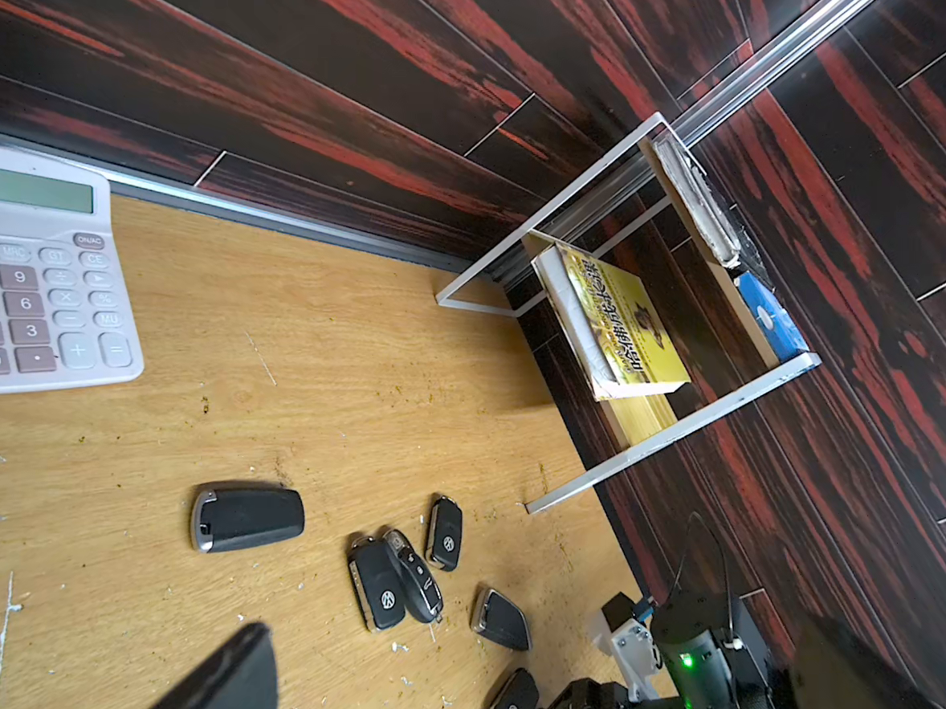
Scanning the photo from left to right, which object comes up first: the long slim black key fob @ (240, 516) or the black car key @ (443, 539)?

the long slim black key fob

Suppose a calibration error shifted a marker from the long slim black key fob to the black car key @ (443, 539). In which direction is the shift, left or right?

right

